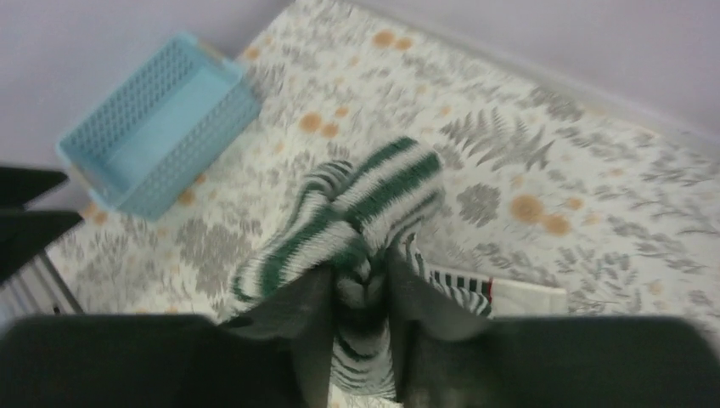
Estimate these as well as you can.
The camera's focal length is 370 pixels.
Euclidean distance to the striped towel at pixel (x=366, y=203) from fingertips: 0.8 in
